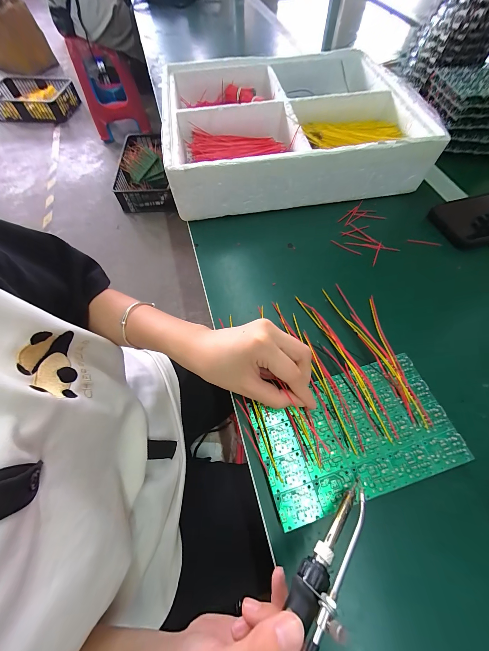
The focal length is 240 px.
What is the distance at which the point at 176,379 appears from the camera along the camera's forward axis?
432 mm

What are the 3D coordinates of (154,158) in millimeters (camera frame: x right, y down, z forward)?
(-561, -1042, 1493)

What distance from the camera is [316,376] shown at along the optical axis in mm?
243

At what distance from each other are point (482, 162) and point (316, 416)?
1.877 feet

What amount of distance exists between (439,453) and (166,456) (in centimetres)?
32.5

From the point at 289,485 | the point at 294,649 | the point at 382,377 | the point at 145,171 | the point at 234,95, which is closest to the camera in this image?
the point at 294,649

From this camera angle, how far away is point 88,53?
5.535 feet

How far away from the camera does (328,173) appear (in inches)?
12.72

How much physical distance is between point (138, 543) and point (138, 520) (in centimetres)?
2.8

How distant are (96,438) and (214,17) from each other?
1.446 metres

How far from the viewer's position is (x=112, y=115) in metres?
1.930

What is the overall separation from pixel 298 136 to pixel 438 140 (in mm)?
179

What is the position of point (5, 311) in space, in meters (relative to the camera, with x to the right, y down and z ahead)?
(-0.179, -0.010, 0.179)

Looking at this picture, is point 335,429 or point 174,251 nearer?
point 335,429

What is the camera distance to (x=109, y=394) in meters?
0.260

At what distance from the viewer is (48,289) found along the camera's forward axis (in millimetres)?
244

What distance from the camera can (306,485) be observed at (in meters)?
0.203

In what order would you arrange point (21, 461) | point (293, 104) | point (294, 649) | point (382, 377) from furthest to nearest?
1. point (293, 104)
2. point (382, 377)
3. point (21, 461)
4. point (294, 649)

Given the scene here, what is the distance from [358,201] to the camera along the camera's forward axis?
1.240 feet

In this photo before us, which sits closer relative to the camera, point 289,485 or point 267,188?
point 289,485

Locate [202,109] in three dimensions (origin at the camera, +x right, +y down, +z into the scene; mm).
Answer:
(-67, -342, 379)

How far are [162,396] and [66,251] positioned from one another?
0.779 feet

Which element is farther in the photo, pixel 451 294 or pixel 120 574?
pixel 451 294
